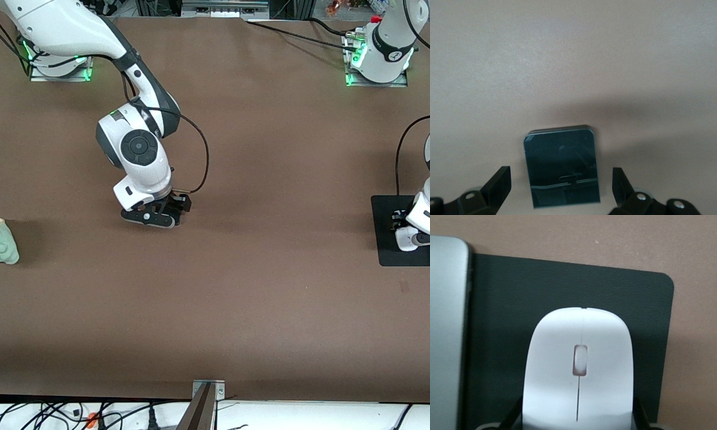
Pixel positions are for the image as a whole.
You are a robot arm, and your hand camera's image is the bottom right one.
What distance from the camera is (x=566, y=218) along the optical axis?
7.46 inches

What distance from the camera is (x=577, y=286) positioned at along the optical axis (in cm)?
19.0

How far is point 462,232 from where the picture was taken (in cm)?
19.9

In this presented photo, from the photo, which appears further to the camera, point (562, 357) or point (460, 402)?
point (460, 402)

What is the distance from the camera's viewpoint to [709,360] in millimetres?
186

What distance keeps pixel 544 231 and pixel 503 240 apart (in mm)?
32

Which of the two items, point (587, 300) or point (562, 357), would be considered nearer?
point (562, 357)

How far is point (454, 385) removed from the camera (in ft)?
0.643

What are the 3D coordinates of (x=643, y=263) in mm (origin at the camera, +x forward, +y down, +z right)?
(186, -44, 52)

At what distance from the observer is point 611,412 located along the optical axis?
5.15 inches

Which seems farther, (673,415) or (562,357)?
(673,415)

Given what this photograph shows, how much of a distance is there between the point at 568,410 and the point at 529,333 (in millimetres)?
80

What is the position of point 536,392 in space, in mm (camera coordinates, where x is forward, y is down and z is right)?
(134, 36, -19)

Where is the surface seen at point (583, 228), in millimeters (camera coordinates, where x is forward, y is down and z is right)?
(188, -71, 8)

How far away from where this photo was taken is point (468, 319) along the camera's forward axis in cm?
20.0

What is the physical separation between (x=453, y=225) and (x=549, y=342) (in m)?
0.131

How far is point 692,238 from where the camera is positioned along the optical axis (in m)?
0.180

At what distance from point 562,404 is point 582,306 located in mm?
80

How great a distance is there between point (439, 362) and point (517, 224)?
4.65 inches

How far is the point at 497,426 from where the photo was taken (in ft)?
0.422

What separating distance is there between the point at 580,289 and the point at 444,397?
0.129m
